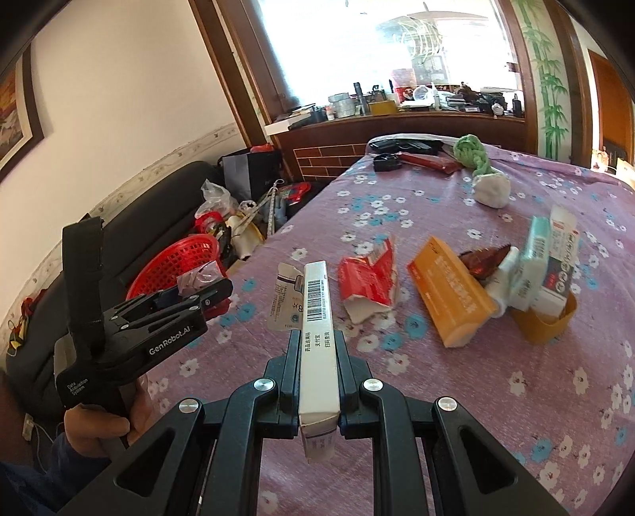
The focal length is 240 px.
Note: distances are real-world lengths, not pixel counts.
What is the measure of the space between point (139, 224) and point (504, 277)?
1.35m

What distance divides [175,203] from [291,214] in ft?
2.11

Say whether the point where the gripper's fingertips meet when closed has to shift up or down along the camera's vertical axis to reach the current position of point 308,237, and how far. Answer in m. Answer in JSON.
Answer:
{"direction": "up", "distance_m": 0.093}

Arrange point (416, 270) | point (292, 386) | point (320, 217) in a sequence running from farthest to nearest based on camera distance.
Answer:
1. point (320, 217)
2. point (416, 270)
3. point (292, 386)

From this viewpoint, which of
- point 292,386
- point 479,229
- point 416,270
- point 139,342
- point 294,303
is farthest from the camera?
point 479,229

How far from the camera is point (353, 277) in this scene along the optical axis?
0.25 m

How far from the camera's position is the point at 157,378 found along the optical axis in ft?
0.77

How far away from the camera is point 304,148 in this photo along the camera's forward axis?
1.10 m

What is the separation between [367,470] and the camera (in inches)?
5.06

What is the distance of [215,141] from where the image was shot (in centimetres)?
138.8

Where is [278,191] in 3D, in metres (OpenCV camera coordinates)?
(-0.179, -0.417, 1.184)

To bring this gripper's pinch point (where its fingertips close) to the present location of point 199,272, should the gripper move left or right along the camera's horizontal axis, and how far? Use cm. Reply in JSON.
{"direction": "left", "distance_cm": 10.6}

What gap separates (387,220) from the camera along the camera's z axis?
1.147ft

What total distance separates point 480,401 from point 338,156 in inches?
42.29

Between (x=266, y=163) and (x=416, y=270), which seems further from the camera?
(x=266, y=163)

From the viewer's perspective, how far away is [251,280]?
32.8 cm

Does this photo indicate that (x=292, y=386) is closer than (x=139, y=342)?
Yes

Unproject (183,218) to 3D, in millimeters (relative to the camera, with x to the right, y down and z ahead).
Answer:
(-680, -291, 1127)

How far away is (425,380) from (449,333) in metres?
0.04

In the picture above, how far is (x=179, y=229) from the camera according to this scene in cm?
110.9

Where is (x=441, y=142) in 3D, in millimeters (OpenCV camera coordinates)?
(342, -349, 512)

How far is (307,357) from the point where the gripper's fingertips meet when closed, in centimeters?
4.1

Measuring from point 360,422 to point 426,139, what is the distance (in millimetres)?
671

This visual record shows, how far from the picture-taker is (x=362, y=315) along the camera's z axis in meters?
0.24

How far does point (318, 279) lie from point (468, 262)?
153mm

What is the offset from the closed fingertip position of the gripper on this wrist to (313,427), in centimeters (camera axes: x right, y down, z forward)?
(-0.1, 1.4, -6.0)

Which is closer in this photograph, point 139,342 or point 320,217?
point 139,342
